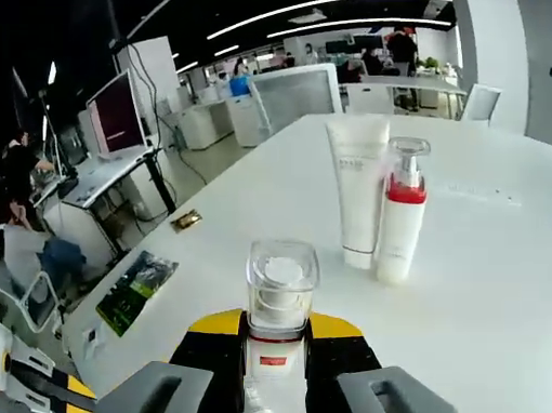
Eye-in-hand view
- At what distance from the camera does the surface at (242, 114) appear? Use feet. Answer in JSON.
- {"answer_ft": 8.7}
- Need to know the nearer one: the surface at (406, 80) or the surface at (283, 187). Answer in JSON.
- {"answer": "surface at (283, 187)"}
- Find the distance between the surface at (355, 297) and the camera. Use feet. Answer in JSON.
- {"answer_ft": 0.8}
